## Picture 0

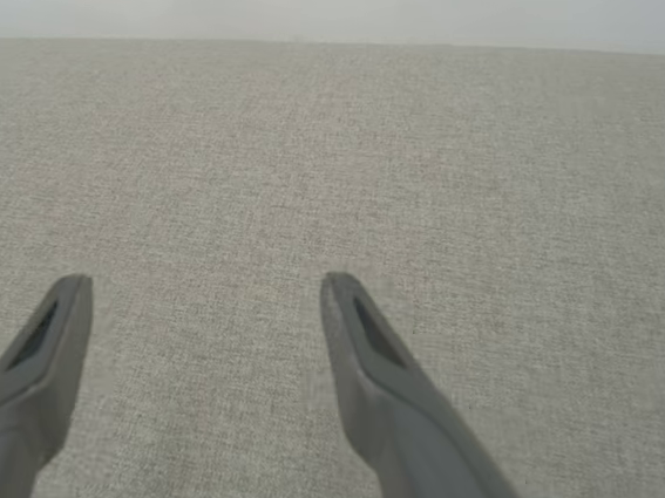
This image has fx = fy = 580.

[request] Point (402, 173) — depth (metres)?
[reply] 0.258
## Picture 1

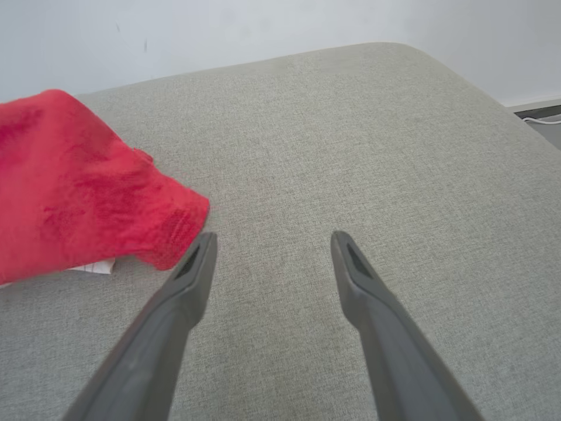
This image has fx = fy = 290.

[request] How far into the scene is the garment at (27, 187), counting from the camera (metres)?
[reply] 0.147
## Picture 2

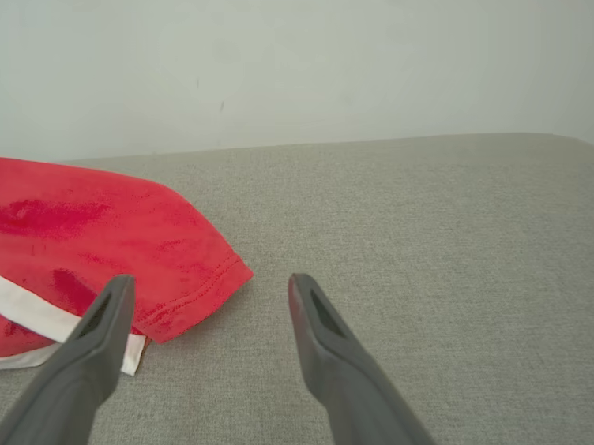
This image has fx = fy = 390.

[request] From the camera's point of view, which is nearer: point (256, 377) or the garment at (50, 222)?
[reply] point (256, 377)
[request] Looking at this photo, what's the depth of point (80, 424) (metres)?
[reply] 0.064
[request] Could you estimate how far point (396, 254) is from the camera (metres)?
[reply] 0.288
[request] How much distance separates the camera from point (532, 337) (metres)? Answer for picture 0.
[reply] 0.202
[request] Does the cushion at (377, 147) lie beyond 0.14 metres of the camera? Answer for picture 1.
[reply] yes
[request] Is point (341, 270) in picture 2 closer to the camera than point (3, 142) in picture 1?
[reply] no
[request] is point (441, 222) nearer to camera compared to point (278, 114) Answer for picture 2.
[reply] yes
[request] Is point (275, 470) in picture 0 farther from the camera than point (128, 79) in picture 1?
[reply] no
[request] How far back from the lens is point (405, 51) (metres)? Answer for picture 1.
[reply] 0.418
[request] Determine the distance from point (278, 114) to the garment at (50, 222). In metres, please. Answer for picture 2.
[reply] 0.397
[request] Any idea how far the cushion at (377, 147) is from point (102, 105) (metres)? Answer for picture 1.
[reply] 0.318
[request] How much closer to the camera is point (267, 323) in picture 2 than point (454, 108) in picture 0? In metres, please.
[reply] 0.068
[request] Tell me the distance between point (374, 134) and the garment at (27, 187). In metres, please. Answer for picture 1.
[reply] 0.260
